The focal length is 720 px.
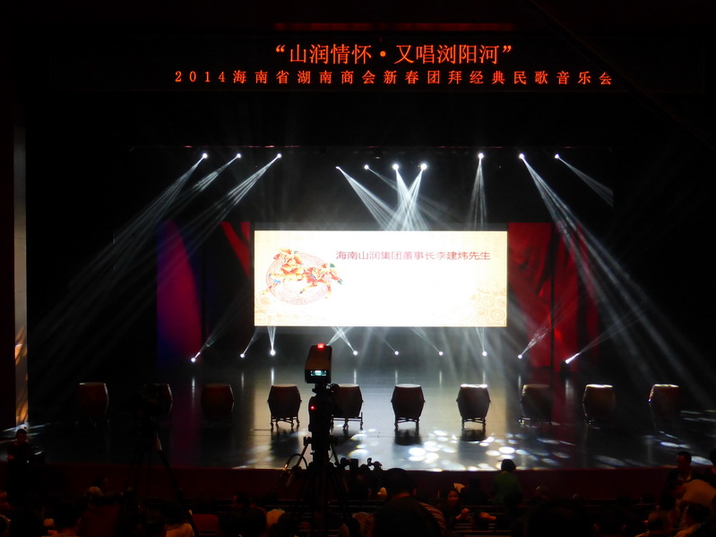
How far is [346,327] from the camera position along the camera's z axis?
45.9 ft

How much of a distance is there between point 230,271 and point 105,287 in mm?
2753

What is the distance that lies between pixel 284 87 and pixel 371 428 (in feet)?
13.5

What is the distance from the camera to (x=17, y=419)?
7966mm

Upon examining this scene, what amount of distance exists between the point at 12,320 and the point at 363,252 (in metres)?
5.85

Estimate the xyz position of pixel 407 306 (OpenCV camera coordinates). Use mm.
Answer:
(834, 636, 12191)

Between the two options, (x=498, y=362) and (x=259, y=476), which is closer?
(x=259, y=476)

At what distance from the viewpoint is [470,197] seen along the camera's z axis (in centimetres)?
1367

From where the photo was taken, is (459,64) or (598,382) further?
(598,382)

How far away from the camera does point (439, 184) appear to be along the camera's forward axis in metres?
13.6

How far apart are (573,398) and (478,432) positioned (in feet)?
10.3

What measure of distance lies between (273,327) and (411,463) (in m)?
7.62

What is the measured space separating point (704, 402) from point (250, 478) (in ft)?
22.1

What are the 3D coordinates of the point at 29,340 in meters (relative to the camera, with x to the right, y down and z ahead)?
(-4.40, 0.96, 9.77)

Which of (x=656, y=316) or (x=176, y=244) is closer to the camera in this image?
(x=656, y=316)

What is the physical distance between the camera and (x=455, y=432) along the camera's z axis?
851 cm

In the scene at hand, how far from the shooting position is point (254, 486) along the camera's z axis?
6760 mm

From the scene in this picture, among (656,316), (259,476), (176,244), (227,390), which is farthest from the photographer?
(176,244)

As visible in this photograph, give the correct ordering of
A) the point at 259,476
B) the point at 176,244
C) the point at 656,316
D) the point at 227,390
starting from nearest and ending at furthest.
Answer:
the point at 259,476 < the point at 227,390 < the point at 656,316 < the point at 176,244

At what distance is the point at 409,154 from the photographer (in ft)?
40.7

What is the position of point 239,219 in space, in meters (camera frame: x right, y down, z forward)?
(-2.27, -0.95, 14.00)

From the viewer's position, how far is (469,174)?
1348cm

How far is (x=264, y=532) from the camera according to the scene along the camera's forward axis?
3.20 metres
